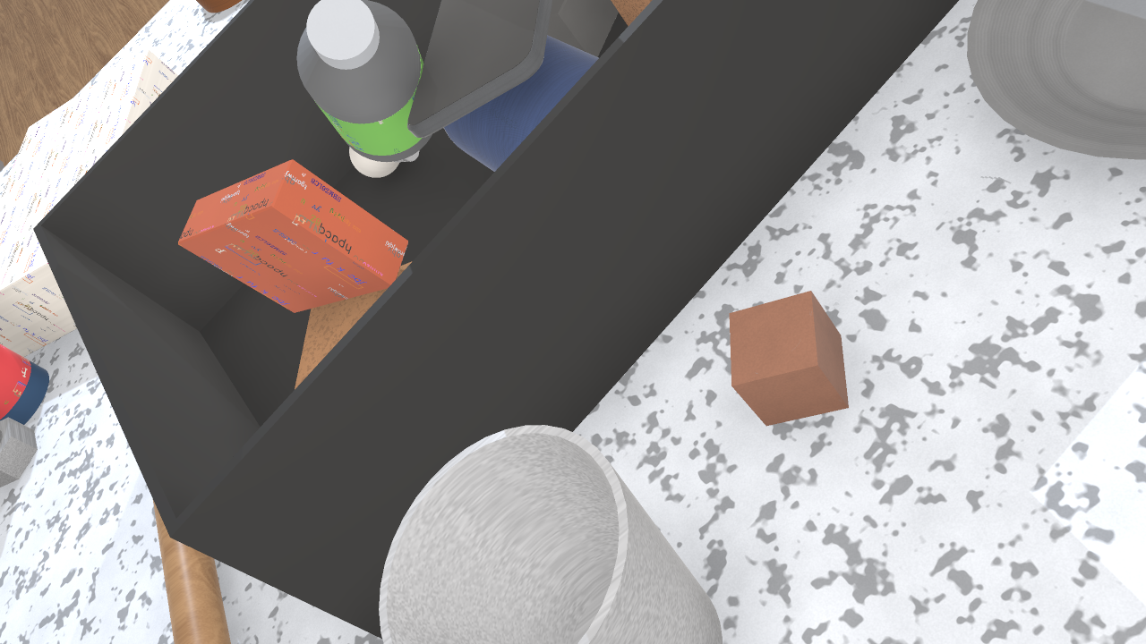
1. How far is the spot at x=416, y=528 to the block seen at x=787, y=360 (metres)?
0.144
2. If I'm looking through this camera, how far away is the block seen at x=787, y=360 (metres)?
0.377
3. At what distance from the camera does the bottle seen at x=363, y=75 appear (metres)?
0.479
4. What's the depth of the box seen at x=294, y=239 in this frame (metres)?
0.489
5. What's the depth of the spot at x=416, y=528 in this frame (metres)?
0.349
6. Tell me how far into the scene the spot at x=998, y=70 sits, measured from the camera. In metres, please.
0.419
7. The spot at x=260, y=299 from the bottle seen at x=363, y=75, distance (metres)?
0.217
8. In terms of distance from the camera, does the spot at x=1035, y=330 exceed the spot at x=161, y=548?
nope
